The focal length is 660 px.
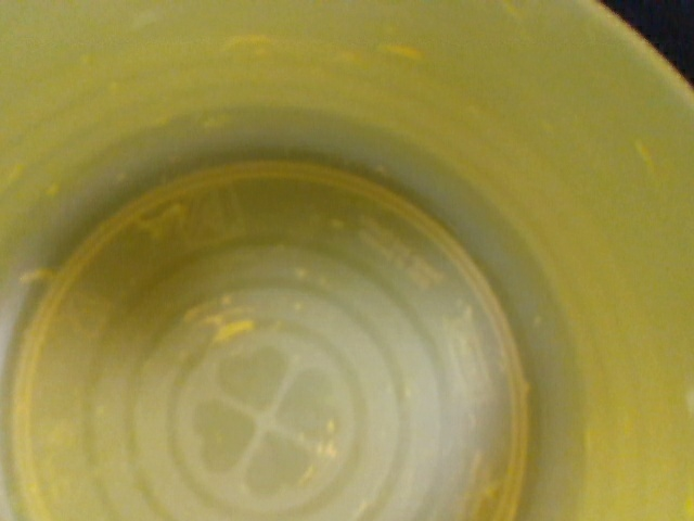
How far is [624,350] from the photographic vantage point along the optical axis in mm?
84

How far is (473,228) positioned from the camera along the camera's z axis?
0.334 feet

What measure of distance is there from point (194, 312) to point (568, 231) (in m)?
0.058

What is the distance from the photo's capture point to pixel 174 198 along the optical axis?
0.347ft

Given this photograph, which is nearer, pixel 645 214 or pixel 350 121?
pixel 645 214

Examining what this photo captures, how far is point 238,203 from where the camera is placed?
10.6cm

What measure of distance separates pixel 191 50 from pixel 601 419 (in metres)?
0.074

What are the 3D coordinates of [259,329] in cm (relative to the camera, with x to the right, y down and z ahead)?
(-1.4, 1.1, 10.5)

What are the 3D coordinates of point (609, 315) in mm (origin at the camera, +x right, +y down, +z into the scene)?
(33, 7, 85)

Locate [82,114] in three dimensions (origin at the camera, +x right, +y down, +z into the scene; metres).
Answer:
(-0.037, -0.021, 0.093)

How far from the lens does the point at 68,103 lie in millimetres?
91

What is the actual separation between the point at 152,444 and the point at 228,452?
1.2 centimetres

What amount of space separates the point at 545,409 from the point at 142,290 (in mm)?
66

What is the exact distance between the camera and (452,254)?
0.104 m

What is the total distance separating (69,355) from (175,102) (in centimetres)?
4.4

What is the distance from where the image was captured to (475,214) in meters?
0.100

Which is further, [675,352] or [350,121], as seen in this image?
[350,121]

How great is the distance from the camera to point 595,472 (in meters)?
0.093

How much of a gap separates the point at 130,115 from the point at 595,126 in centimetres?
6.4

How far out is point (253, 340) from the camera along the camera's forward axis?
0.105 metres

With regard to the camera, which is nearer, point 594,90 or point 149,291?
point 594,90
